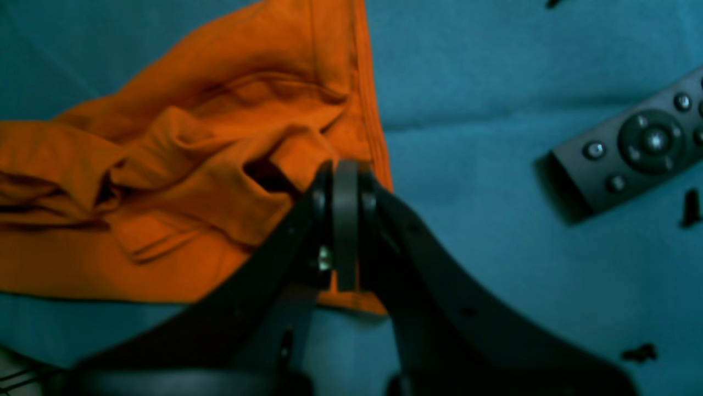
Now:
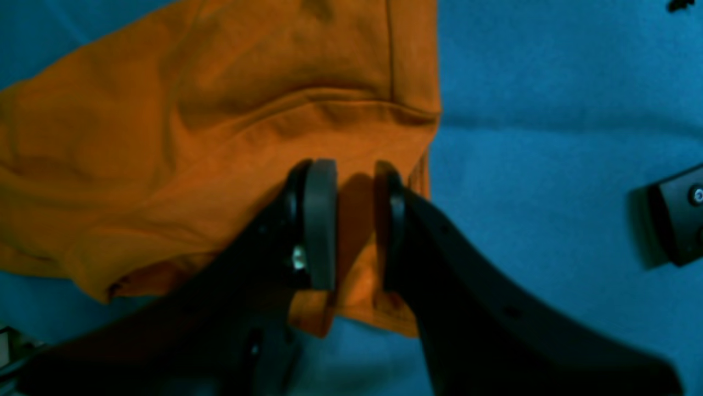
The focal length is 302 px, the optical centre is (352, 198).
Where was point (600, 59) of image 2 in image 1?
[493, 59]
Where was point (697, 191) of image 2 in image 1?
[593, 146]
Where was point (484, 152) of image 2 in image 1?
[416, 144]
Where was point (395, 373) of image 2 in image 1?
[373, 352]
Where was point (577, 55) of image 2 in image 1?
[474, 59]
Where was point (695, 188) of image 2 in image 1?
[590, 144]
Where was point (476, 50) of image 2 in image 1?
[397, 68]
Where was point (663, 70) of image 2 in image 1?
[545, 58]
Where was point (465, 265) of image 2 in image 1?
on the gripper
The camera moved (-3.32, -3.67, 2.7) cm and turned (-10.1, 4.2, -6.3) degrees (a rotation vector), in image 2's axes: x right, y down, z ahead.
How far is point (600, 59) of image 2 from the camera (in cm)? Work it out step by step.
Match in image 1: (493, 59)
Lens distortion: small
Corrected for the turn = (493, 59) rotated by (10.1, -4.2, 6.3) degrees = (497, 12)
Shift in x = 497 - 600 = -103 px
Pixels from centre = 497 - 352 = 145 px
Depth = (focal length · move right - pixels from centre · move ahead) / shift = (302 · (-3.32) - 145 · 2.7) / (-103) = (-1002.64 - 391.5) / (-103) = -1394.14 / (-103) = 13.5 cm
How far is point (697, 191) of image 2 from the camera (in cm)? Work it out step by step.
Match in image 1: (593, 146)
Lens distortion: too large to triangulate
Estimated depth ≈ 12.2 cm
